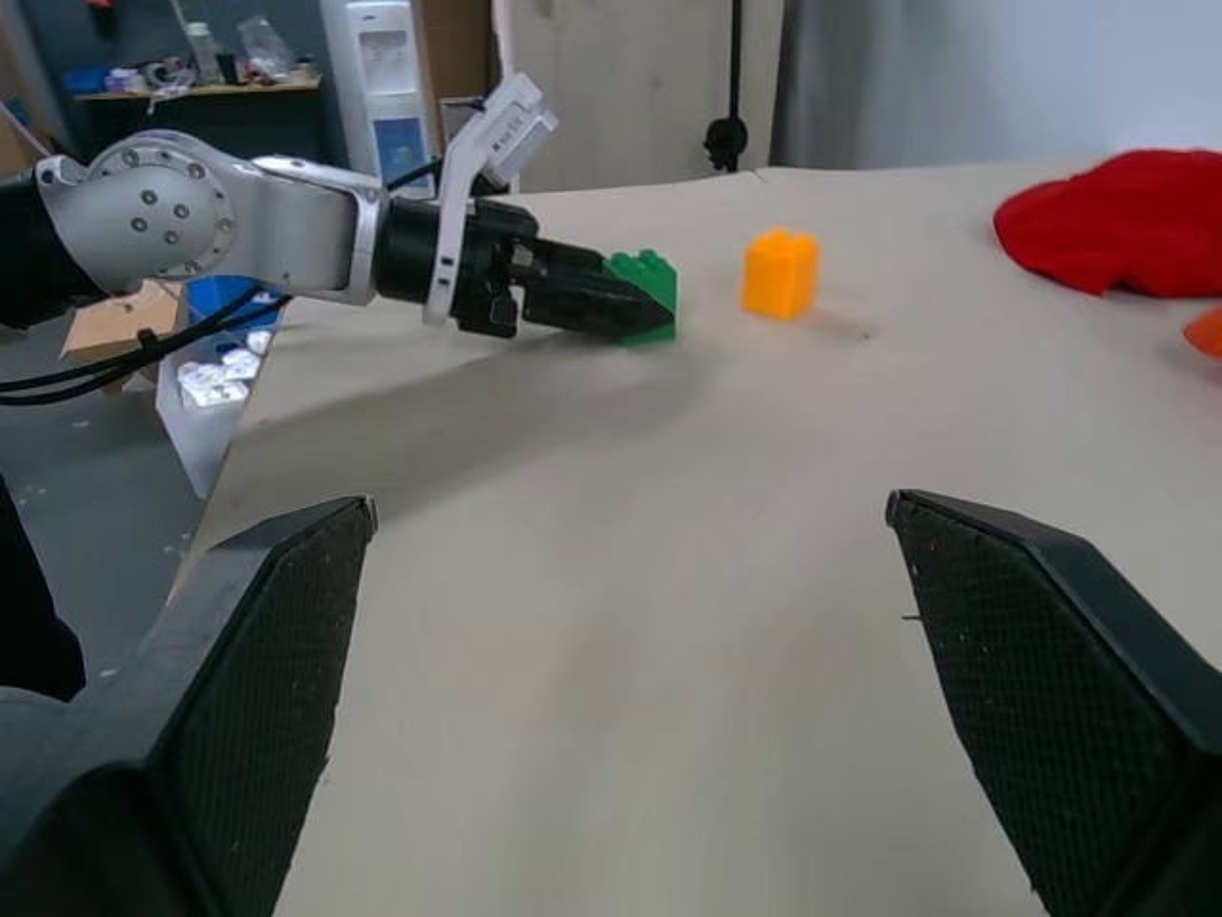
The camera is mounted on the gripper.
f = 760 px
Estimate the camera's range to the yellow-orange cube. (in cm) 41.3
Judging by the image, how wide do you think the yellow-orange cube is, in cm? 4.1
